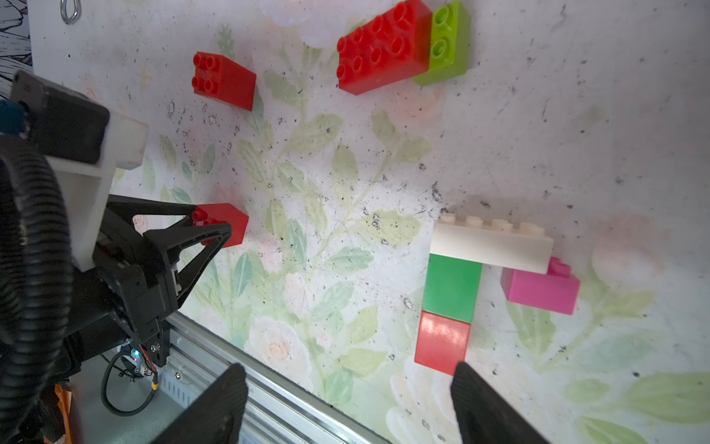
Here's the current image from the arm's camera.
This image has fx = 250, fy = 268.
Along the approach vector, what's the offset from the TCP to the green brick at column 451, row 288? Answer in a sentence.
In the pointing direction, the distance still to close between the jaws and the green brick at column 451, row 288 is 67 mm.

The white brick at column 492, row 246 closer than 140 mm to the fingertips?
Yes

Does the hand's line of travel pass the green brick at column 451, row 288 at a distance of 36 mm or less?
No

